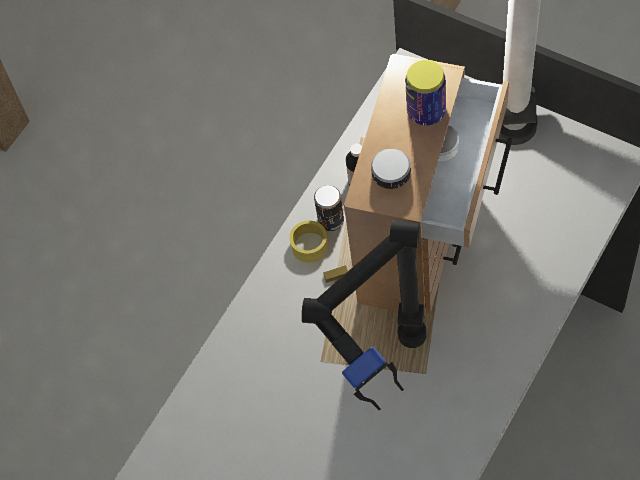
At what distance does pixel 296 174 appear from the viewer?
185.86 inches

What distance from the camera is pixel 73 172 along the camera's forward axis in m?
4.798

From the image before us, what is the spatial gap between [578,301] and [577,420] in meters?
0.393

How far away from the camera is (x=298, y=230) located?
3.533 m

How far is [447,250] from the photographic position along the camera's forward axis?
11.465 ft

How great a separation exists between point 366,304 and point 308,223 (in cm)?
25.3

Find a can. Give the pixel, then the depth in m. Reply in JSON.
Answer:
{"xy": [390, 168], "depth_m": 3.042}

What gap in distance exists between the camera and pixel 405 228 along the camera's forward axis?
2912 mm

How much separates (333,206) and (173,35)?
179.5 centimetres

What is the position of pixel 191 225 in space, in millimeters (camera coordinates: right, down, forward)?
(-420, -47, 4661)

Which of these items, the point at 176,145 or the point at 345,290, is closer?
the point at 345,290

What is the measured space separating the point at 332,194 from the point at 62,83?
1.827m

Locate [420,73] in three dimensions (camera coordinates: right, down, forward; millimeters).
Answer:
(214, -354, 3030)

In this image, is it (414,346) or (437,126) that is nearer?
(437,126)

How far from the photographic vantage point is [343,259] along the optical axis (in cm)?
351.8

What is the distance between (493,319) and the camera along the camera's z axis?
340.8 centimetres

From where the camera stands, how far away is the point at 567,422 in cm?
422.8

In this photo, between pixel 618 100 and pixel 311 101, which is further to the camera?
pixel 311 101
